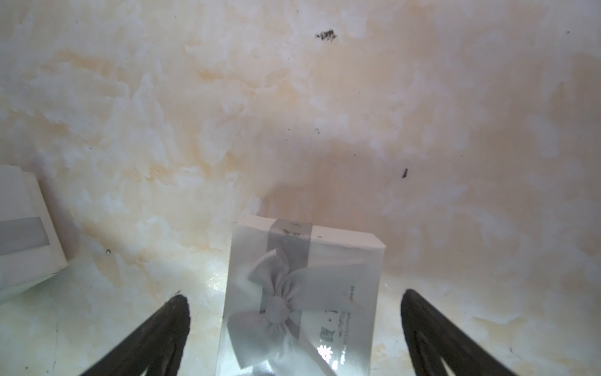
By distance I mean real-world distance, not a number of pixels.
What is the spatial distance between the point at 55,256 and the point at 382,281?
21.7cm

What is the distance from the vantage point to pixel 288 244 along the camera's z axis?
0.334 ft

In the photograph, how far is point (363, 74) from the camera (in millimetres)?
140

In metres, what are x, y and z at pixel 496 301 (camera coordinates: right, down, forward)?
(0.116, 0.062, 0.134)

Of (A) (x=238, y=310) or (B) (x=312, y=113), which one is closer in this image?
(A) (x=238, y=310)

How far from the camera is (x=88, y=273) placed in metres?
0.15

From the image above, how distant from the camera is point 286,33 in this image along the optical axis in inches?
5.66

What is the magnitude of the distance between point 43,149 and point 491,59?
31.5cm

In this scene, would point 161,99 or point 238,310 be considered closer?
point 238,310

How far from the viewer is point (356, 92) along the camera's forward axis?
0.14 metres

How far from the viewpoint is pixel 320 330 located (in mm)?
99

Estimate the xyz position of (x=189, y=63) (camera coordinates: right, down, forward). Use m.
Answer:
(-0.078, -0.082, 0.149)

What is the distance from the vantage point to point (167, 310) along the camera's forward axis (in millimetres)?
80

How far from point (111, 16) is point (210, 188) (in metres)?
0.14

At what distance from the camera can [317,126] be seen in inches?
5.59

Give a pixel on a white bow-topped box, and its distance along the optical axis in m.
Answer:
(301,297), 0.100 m

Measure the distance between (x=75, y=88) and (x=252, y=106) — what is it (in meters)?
0.14
